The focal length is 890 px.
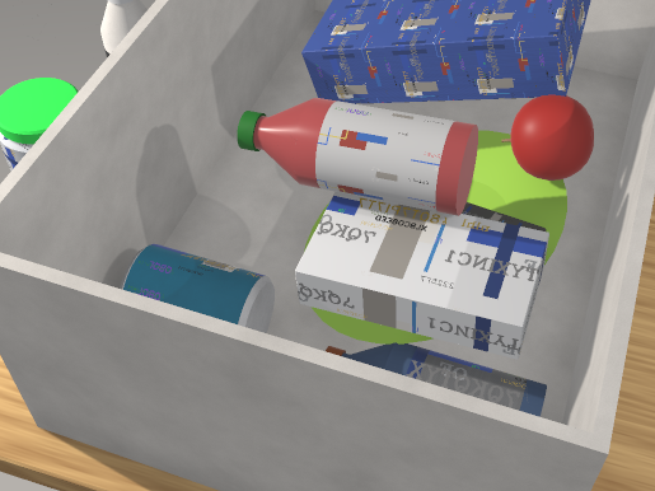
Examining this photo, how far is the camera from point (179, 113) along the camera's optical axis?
78.8 centimetres

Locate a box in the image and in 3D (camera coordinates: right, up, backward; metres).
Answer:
(455, 23), at (0.103, 0.178, -0.712)

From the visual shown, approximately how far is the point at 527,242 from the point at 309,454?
0.22 m

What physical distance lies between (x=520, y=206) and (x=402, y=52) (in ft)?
0.52

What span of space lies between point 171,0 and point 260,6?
0.645 ft

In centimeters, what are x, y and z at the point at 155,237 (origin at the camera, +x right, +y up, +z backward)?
(-15.5, 0.8, -80.9)

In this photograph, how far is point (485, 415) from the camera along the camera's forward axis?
0.47 metres

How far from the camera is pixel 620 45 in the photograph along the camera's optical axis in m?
0.95

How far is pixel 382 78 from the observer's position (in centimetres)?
74.4

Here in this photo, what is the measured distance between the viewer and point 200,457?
64.5 centimetres

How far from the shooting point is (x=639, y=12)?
91.7cm

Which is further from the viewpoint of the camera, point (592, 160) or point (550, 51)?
point (592, 160)

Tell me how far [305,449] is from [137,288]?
21.9 centimetres

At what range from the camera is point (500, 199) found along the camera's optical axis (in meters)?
0.76

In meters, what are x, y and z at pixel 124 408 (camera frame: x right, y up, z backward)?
(-0.142, -0.114, -0.630)

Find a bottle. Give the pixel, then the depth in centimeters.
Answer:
(369, 152), 63.3 centimeters

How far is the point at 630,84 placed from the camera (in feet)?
3.19
